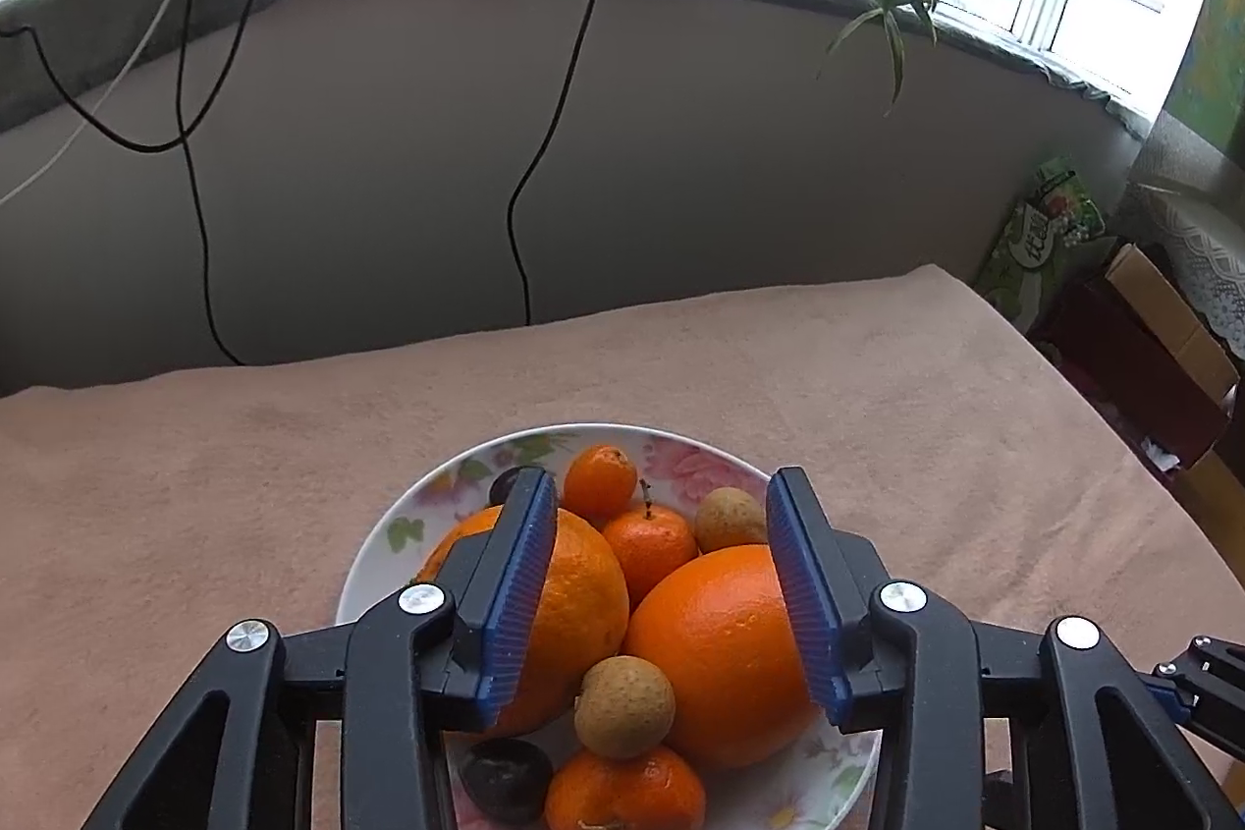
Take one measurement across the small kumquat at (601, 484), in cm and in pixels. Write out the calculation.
Real span ≈ 2.6 cm
Opposite edges: (568, 465), (632, 503)
Span in the image = √((632 − 568)² + (503 − 465)²) = 74 px
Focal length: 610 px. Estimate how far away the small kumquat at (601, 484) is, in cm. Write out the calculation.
Distance from the camera = focal length × real span / span in the image = 610 × 2.6 / 74 = 21.4 cm
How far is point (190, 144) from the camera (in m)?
0.278
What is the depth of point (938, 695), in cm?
5.6
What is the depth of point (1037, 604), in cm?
22.7
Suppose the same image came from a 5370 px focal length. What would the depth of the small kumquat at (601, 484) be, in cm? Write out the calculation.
Distance from the camera = focal length × real span / span in the image = 5370 × 2.6 / 74 = 188.7 cm
